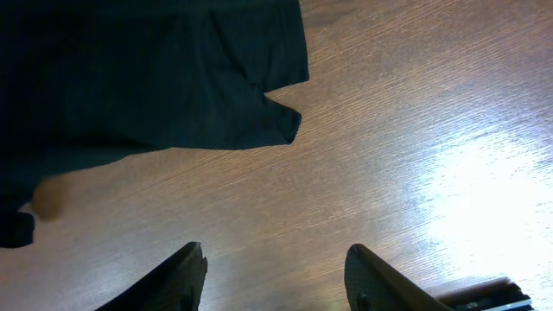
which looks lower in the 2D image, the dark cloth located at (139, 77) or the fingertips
the fingertips

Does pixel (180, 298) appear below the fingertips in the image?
yes

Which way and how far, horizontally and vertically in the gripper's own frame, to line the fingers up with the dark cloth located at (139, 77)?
left 13.9 centimeters, up 2.5 centimeters

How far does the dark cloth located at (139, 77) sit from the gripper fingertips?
~26.1 centimeters

